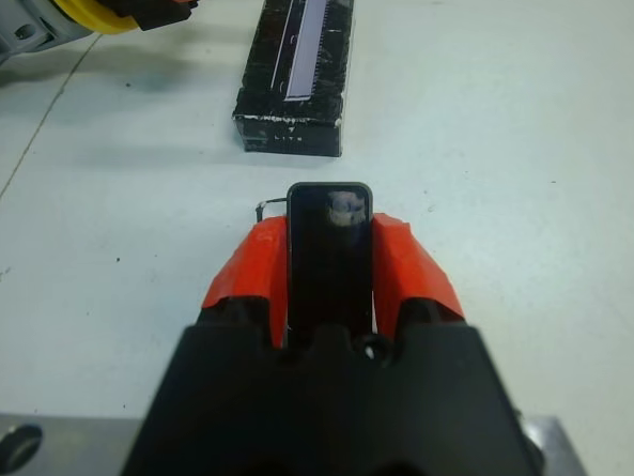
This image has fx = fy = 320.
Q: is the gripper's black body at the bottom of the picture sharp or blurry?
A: it's blurry and out of focus.
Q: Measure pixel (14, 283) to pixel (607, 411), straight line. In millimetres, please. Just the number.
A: 274
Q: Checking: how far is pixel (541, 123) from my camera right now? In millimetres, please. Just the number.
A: 185
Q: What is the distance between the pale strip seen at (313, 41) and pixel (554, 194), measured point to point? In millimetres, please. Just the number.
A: 153
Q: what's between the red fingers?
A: a dark, shiny rectangular object
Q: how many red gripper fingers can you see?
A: there are two red fingers.
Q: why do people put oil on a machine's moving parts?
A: oil cuts down friction so the parts move smoothly and wear out more slowly.
